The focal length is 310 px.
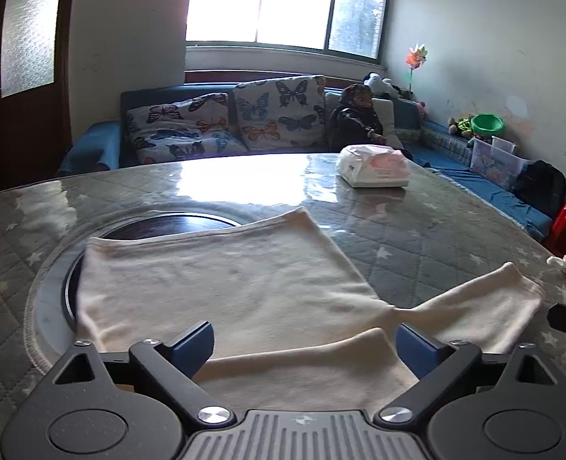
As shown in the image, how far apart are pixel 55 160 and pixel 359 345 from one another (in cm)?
228.3

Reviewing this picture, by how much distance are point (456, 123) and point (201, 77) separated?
2030 millimetres

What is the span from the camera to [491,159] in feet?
5.670

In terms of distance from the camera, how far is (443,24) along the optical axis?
6.736 feet

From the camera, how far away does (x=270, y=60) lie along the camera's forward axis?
8.057 ft

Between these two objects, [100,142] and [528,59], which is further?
[528,59]

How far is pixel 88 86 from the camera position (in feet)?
4.968

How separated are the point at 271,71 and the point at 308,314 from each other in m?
2.558

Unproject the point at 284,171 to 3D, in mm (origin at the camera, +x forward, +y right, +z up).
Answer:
(583, 2, 111)

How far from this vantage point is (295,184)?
0.534 m

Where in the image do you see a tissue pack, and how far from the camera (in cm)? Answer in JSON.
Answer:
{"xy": [373, 165], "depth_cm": 53.3}

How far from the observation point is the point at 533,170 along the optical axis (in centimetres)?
148.5

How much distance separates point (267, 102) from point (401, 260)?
1.702 meters

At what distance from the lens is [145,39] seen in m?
1.538

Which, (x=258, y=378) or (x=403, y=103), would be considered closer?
(x=258, y=378)

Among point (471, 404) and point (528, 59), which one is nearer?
point (471, 404)

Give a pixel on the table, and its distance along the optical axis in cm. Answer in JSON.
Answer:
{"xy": [429, 223], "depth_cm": 45.1}

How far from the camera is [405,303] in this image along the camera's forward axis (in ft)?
0.955

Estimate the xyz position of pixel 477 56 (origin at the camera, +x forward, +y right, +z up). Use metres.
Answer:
(1.844, 1.505, 1.428)

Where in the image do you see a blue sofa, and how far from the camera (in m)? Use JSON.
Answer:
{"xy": [93, 145], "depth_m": 1.127}
